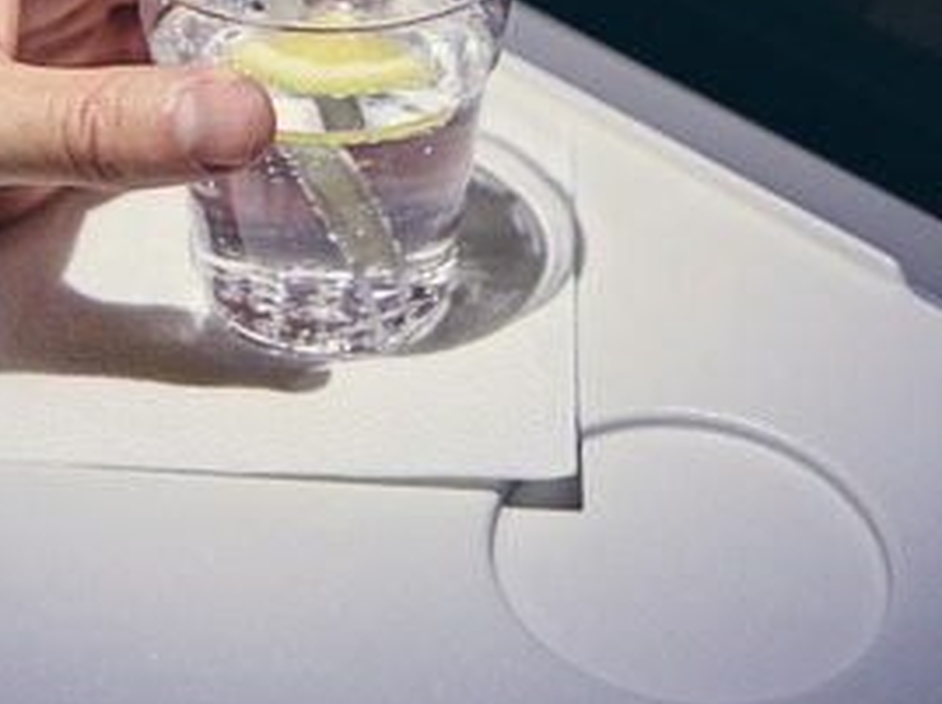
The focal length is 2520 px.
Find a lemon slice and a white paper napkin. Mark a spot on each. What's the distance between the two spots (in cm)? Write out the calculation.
Lemon slice: at (330, 61), depth ≈ 46.7 cm
White paper napkin: at (243, 408), depth ≈ 46.5 cm
Difference in the image plane ≈ 6.6 cm
Depth difference = 46.7 - 46.5 = 0.2 cm
Total distance = sqrt(difference in the image plane^2 + depth difference^2) = sqrt(6.6^2 + 0.2^2) = 6.6 cm
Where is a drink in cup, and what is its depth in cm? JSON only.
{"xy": [337, 92], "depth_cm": 46.5}
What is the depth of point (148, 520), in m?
0.443
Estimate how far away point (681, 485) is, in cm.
45.1
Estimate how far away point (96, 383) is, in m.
0.473
